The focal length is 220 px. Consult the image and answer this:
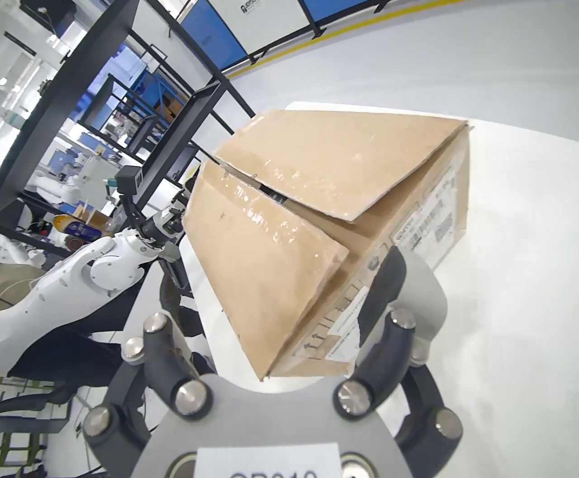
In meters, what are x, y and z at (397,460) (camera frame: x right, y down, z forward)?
(0.029, 0.054, 0.052)

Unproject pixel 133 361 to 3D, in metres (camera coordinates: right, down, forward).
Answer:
(-0.051, 0.042, 0.075)

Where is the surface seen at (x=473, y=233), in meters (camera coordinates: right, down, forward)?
(0.222, -0.009, 0.244)

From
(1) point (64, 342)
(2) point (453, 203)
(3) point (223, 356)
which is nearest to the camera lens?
(2) point (453, 203)

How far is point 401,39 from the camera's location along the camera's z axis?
4.763ft

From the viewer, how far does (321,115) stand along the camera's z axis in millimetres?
255

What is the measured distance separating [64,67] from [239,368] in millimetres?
841

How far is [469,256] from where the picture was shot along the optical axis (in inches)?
9.40

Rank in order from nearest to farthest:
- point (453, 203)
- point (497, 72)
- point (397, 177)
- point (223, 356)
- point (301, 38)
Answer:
point (397, 177)
point (453, 203)
point (223, 356)
point (497, 72)
point (301, 38)

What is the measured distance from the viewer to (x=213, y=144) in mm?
2628

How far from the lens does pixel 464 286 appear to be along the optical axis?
232 millimetres

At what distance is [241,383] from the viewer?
36.9cm

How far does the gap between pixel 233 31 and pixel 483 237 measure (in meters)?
4.039

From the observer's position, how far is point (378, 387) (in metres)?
0.061

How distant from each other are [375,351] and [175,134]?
1.025 meters

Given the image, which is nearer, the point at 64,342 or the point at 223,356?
the point at 223,356

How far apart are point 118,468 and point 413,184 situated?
0.204 meters

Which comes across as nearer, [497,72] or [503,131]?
[503,131]

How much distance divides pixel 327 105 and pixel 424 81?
3.620ft

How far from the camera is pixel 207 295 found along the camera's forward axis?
0.521 m

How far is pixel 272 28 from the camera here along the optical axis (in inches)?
100.75

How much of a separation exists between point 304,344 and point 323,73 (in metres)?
2.375

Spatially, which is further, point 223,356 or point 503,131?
point 223,356
